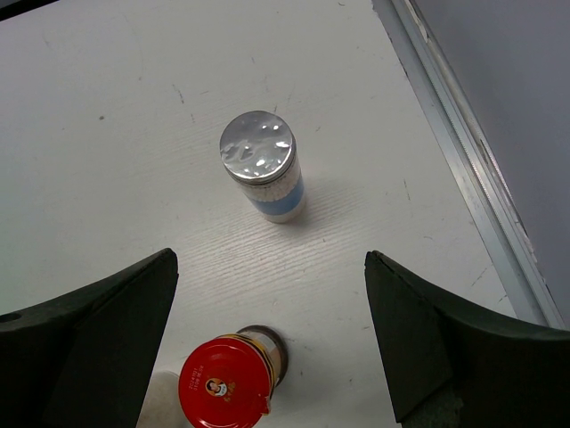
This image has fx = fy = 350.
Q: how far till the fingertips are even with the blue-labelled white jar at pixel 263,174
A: 11 cm
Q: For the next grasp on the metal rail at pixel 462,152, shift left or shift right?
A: right
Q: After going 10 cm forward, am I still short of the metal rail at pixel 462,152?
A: yes
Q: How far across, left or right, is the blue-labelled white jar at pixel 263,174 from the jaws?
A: 1 cm left
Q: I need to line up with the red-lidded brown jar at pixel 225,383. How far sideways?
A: 3 cm left
